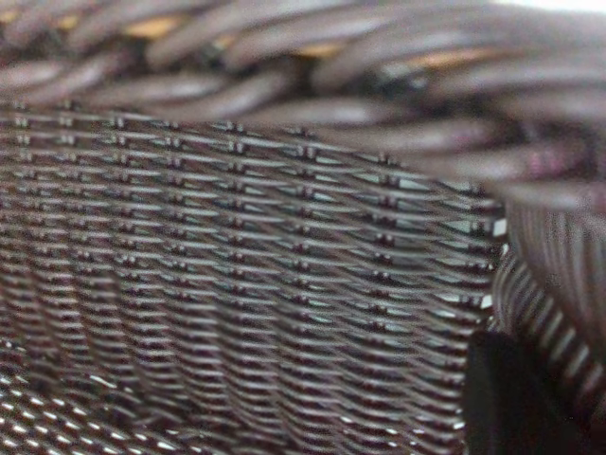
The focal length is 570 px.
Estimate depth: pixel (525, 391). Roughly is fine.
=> approx. 10 centimeters
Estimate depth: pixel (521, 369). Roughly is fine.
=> approx. 10 centimeters
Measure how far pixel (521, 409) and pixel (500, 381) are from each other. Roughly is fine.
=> approx. 1 centimeter
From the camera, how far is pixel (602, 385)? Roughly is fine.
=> approx. 10 centimeters
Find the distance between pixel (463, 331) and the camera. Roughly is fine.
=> approx. 17 centimeters
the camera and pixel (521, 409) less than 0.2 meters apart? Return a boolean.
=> true
